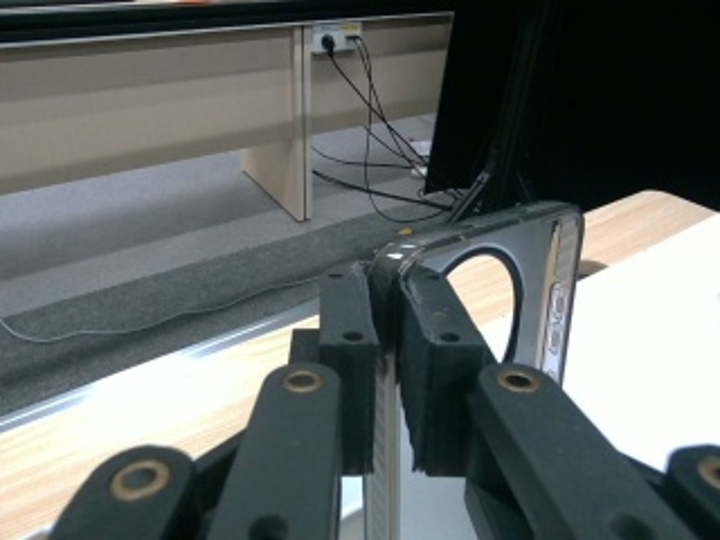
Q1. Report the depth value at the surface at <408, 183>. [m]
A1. approx. 2.114m

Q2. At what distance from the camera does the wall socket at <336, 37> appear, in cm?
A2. approx. 147.9cm

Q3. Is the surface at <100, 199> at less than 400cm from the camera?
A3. yes

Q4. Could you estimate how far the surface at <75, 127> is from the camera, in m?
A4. approx. 1.271m

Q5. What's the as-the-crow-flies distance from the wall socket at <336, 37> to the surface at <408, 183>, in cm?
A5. approx. 77.0cm

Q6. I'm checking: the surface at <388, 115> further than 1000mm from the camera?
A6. yes

